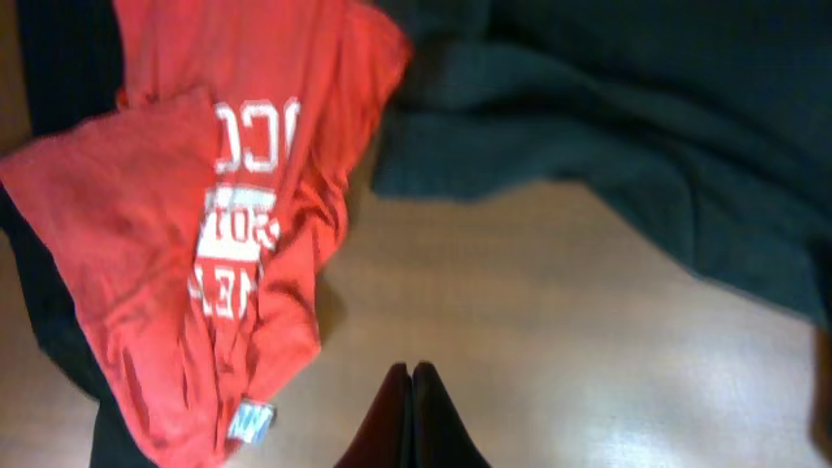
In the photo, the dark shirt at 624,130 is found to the right of the gripper.
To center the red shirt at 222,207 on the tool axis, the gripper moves 16 cm to the left and 6 cm down.
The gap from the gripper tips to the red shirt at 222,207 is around 29 cm.
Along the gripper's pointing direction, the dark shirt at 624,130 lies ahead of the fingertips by 27 cm.
